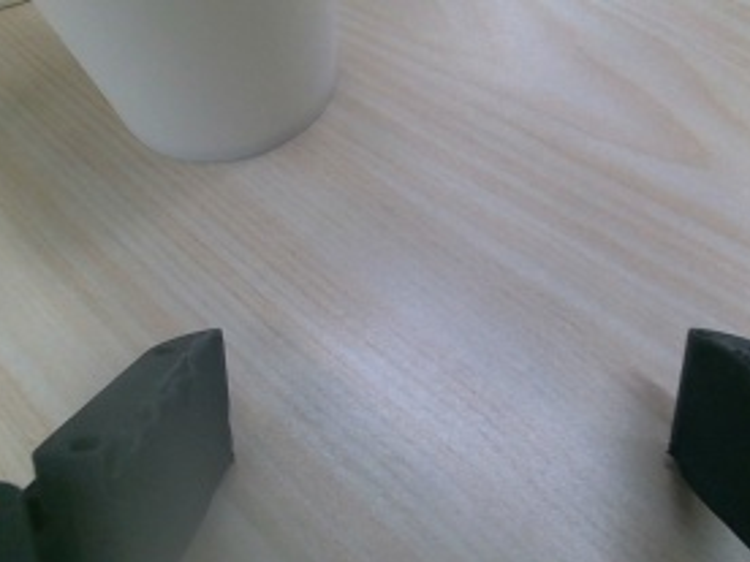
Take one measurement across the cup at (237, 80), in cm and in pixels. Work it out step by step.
Real size ≈ 5.1 cm
Opposite edges: (93, 80), (332, 80)
Size in the image = 332 - 93 = 239 px
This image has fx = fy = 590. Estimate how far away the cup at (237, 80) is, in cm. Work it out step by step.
Depth = focal length × real size / size in the image = 590 × 5.1 / 239 = 12.6 cm
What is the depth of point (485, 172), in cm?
13.5
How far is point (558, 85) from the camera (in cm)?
14.6
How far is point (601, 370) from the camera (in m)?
0.11
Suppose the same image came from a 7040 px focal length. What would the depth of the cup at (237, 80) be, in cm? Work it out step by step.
Depth = focal length × real size / size in the image = 7040 × 5.1 / 239 = 150.2 cm
